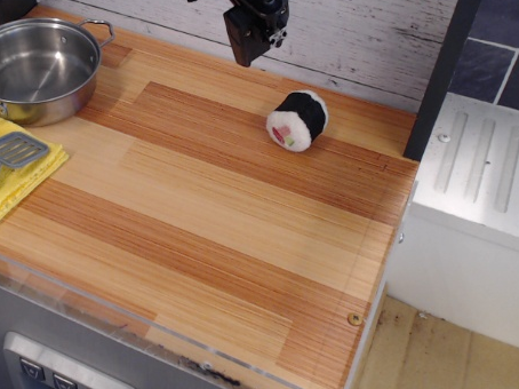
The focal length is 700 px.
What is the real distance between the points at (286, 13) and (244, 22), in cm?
2.4
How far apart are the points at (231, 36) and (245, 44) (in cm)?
1.2
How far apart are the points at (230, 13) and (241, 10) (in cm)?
0.7
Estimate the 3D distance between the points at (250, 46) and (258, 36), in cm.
0.7
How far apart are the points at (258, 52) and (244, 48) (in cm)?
2.9
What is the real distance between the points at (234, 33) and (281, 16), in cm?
2.4
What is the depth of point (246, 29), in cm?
33.0
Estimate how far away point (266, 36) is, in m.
0.327
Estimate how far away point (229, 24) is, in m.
0.338
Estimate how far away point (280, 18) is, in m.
0.339
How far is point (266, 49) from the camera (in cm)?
37.4
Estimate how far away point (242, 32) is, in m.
0.331
